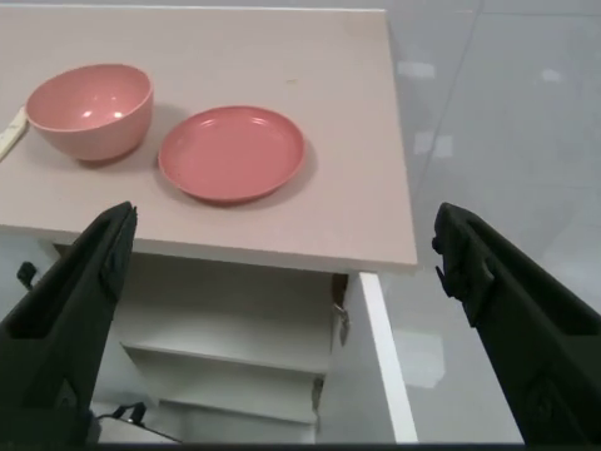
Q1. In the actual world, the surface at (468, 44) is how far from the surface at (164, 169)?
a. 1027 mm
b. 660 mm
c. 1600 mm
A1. b

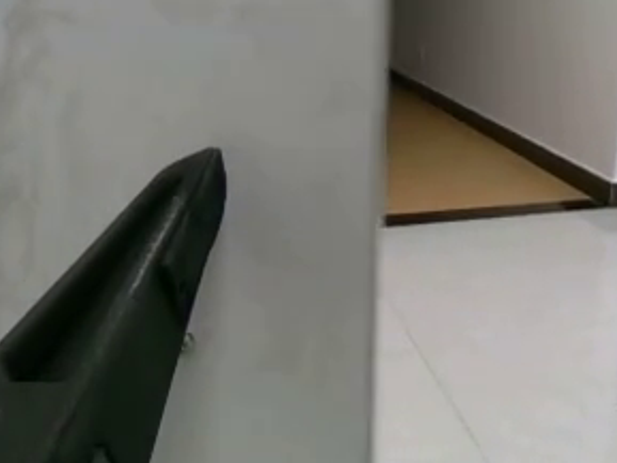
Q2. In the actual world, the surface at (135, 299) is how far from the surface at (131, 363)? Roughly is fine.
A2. 8 mm

